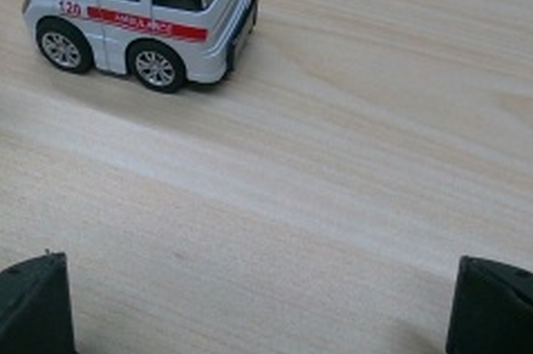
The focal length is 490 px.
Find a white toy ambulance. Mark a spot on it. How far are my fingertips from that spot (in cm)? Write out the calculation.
Where the fingertips would meet: pixel (257, 276), depth ~ 11.2 cm
White toy ambulance: pixel (155, 30), depth ~ 12.5 cm
Ahead = object depth - fingertip depth = 12.5 - 11.2 = 1.3 cm
Right of the fingertips ~ -2.5 cm
Down from the fingertips ~ -6.3 cm
Distance = sqrt(ahead**2 + right**2 + down**2) = sqrt(1.3**2 + (-2.5)**2 + (-6.3)**2) = 6.9 cm
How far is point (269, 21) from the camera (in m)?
0.157
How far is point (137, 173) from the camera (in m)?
0.126
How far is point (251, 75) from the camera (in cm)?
14.5
